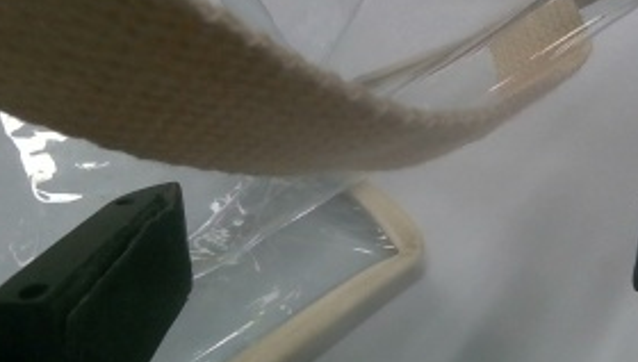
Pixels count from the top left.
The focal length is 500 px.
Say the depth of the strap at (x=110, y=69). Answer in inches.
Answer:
Maybe 1.8 in.
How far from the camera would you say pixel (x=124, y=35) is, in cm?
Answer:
I'd estimate 4.3 cm.
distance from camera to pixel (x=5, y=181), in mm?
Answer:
It's 195 mm away.
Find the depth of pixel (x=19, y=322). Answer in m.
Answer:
Roughly 0.059 m.
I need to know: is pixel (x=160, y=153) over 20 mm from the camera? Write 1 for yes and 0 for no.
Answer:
1
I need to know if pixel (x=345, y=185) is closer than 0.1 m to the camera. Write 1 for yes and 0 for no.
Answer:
0
